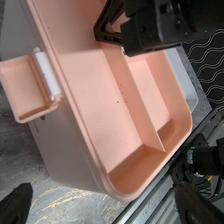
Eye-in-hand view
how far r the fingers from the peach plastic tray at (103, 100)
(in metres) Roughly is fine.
0.10 m
